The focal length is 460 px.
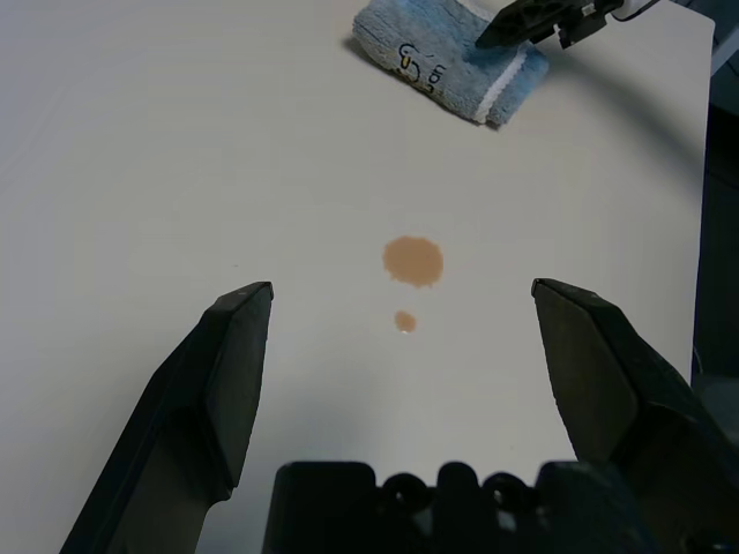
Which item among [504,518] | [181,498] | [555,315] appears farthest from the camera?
[555,315]

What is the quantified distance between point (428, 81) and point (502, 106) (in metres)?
0.066

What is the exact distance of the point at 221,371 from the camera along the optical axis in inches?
3.41

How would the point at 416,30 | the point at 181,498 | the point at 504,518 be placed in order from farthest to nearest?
the point at 416,30, the point at 181,498, the point at 504,518

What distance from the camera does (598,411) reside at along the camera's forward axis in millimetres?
87

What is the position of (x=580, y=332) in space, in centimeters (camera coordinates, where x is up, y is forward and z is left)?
(-1.1, 9.8, -4.5)

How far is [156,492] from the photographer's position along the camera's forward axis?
7.1 centimetres

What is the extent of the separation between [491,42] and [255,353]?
14.73 inches

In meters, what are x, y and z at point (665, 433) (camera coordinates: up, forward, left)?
(-0.025, 0.073, -0.048)

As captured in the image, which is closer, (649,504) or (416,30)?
(649,504)

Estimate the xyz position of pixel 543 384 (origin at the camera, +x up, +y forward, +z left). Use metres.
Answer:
(-0.062, 0.268, -0.102)

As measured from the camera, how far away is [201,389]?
0.079 meters

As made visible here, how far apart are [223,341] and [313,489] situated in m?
0.040

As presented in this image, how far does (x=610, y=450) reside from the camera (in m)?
0.082

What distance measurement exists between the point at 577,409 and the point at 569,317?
20 mm

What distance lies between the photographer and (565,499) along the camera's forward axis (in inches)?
2.30

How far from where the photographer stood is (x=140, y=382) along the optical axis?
8.38 inches

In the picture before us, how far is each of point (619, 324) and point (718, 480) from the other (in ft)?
0.113

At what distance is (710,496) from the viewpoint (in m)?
0.065

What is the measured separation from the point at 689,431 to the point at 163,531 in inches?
3.31

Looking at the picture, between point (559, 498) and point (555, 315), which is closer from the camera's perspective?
point (559, 498)

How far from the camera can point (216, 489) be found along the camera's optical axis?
8.9cm
